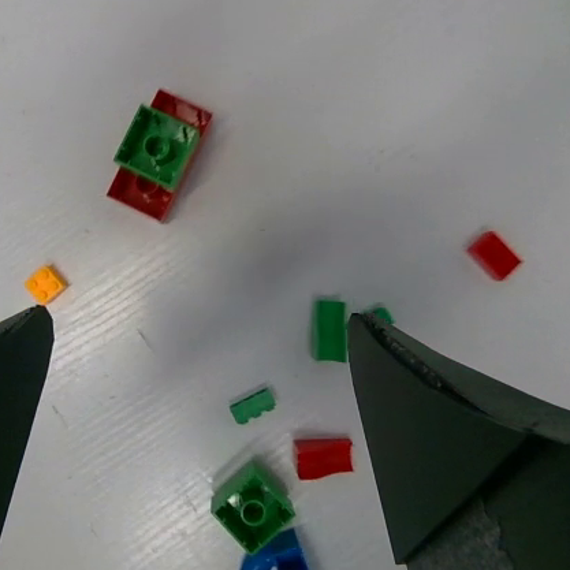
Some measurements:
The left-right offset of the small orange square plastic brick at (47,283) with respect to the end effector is 8.9 centimeters left.
